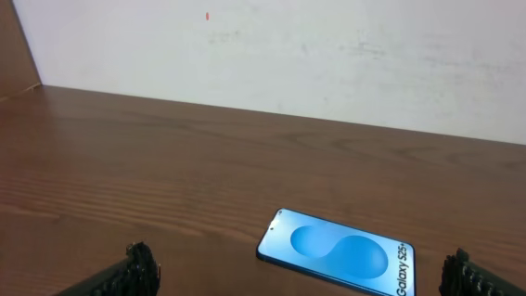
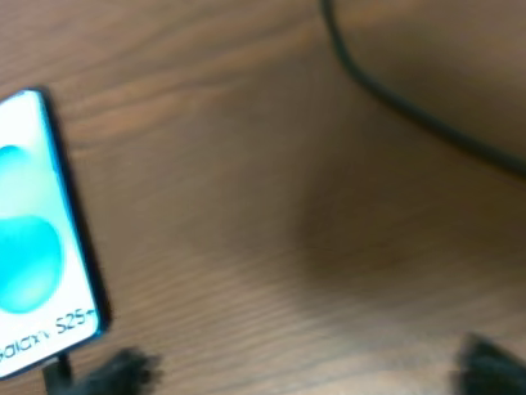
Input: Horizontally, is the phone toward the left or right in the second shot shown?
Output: Left.
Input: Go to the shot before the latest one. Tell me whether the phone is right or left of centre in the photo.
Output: Right.
